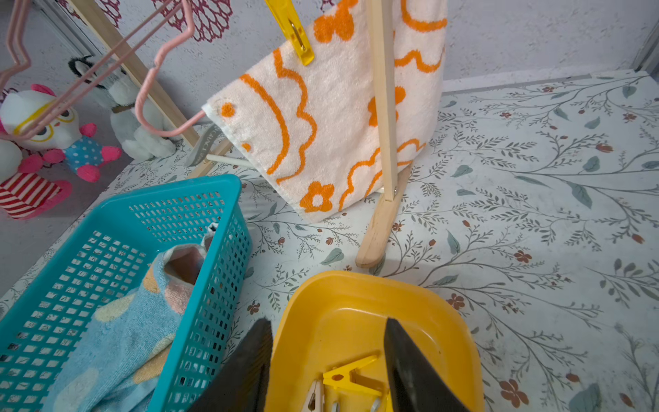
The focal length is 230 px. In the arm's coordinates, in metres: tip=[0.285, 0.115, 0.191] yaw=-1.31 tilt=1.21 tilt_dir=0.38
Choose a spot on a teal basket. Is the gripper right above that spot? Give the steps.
Teal basket: pixel (149, 219)
Spot straight below the gripper: (379, 385)
Error right in the picture ≈ -0.334 m
Error up in the picture ≈ 0.200 m
Picture right, in the arm's axes = (cos(yaw), sin(yaw)) = (cos(-1.31), sin(-1.31)) = (0.258, -0.966)
Picture up, in the arm's axes = (-sin(yaw), cos(yaw)) = (0.966, 0.258)
Move = error right * picture right + error up * picture up = -0.334 * (0.258, -0.966) + 0.200 * (0.966, 0.258) = (0.107, 0.374) m
Target = tip + move = (0.285, 0.115) + (0.107, 0.374) = (0.392, 0.489) m
Length of the move = sqrt(0.107^2 + 0.374^2) = 0.389 m
Lined up (within 0.02 m)? 0.389 >= 0.02, so no
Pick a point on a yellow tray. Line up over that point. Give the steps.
Yellow tray: pixel (330, 331)
Spot straight below the gripper: (379, 385)
Error right in the picture ≈ -0.048 m
Error up in the picture ≈ 0.047 m
Picture right, in the arm's axes = (cos(yaw), sin(yaw)) = (cos(-1.31), sin(-1.31)) = (0.258, -0.966)
Picture up, in the arm's axes = (-sin(yaw), cos(yaw)) = (0.966, 0.258)
Move = error right * picture right + error up * picture up = -0.048 * (0.258, -0.966) + 0.047 * (0.966, 0.258) = (0.033, 0.058) m
Target = tip + move = (0.285, 0.115) + (0.033, 0.058) = (0.318, 0.173) m
Length of the move = sqrt(0.033^2 + 0.058^2) = 0.067 m
Already lined up (within 0.02 m)? 0.067 >= 0.02, so no
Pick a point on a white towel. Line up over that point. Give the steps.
White towel: pixel (296, 116)
Spot straight below the gripper: (379, 385)
Error right in the picture ≈ -0.034 m
Error up in the picture ≈ 0.181 m
Picture right, in the arm's axes = (cos(yaw), sin(yaw)) = (cos(-1.31), sin(-1.31)) = (0.258, -0.966)
Picture up, in the arm's axes = (-sin(yaw), cos(yaw)) = (0.966, 0.258)
Move = error right * picture right + error up * picture up = -0.034 * (0.258, -0.966) + 0.181 * (0.966, 0.258) = (0.166, 0.080) m
Target = tip + move = (0.285, 0.115) + (0.166, 0.080) = (0.451, 0.195) m
Length of the move = sqrt(0.166^2 + 0.080^2) = 0.184 m
Already lined up (within 0.02 m)? 0.184 >= 0.02, so no
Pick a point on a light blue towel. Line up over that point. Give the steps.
Light blue towel: pixel (113, 366)
Spot straight below the gripper: (379, 385)
Error right in the picture ≈ -0.240 m
Error up in the picture ≈ 0.009 m
Picture right, in the arm's axes = (cos(yaw), sin(yaw)) = (cos(-1.31), sin(-1.31)) = (0.258, -0.966)
Picture up, in the arm's axes = (-sin(yaw), cos(yaw)) = (0.966, 0.258)
Move = error right * picture right + error up * picture up = -0.240 * (0.258, -0.966) + 0.009 * (0.966, 0.258) = (-0.053, 0.234) m
Target = tip + move = (0.285, 0.115) + (-0.053, 0.234) = (0.232, 0.349) m
Length of the move = sqrt((-0.053)^2 + 0.234^2) = 0.240 m
Already lined up (within 0.02 m)? 0.240 >= 0.02, so no
